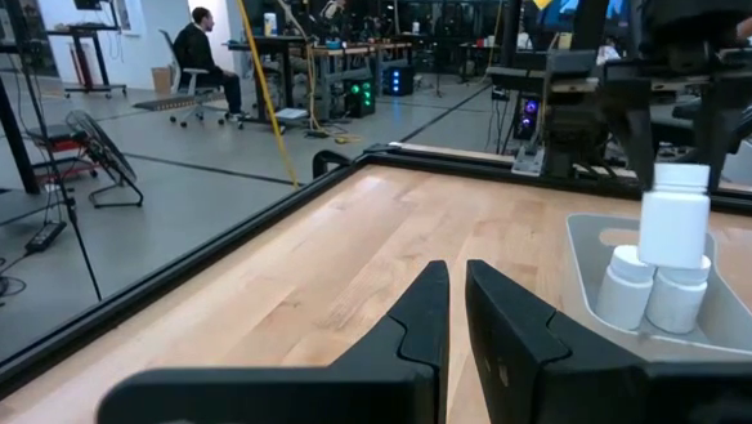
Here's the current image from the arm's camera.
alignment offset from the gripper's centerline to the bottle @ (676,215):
0.16 m to the right; 0.05 m down.
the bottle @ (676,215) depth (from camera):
0.28 m.
